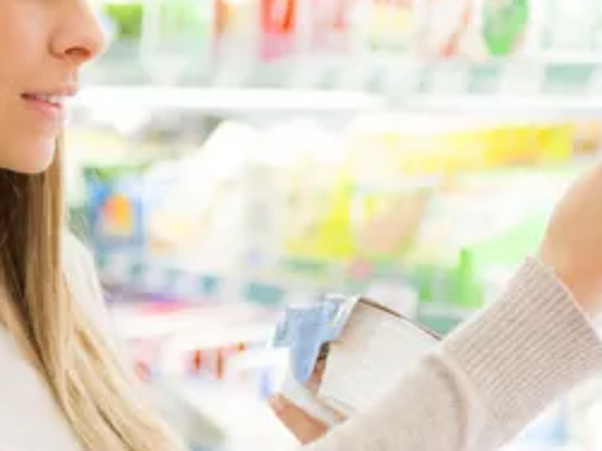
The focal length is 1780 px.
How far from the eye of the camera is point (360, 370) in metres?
1.41

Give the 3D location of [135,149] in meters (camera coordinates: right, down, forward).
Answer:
(-0.33, -0.15, 3.50)

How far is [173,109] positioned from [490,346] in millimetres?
2524

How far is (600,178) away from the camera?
1.21 metres

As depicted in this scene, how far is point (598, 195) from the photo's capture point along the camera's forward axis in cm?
120

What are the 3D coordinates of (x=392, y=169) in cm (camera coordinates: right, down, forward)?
(14, -8, 267)

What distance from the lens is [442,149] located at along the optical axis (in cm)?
265

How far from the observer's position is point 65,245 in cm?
175

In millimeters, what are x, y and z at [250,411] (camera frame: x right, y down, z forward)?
(-78, 288, 2767)

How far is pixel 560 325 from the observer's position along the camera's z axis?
45.6 inches

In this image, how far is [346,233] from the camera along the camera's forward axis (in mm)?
2539

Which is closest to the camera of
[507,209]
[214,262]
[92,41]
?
[92,41]

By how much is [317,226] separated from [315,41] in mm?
285

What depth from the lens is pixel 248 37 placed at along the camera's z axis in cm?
278

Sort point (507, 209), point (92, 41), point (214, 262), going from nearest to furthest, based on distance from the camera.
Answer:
point (92, 41) < point (507, 209) < point (214, 262)

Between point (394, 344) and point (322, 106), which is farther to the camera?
point (322, 106)

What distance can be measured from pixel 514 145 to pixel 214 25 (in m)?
0.56

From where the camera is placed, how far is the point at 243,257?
275 cm

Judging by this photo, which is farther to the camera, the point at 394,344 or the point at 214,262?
the point at 214,262

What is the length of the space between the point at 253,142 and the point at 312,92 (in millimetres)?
328

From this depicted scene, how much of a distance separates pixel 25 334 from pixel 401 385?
503mm

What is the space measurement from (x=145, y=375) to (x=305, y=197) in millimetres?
520

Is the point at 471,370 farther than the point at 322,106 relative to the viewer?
No
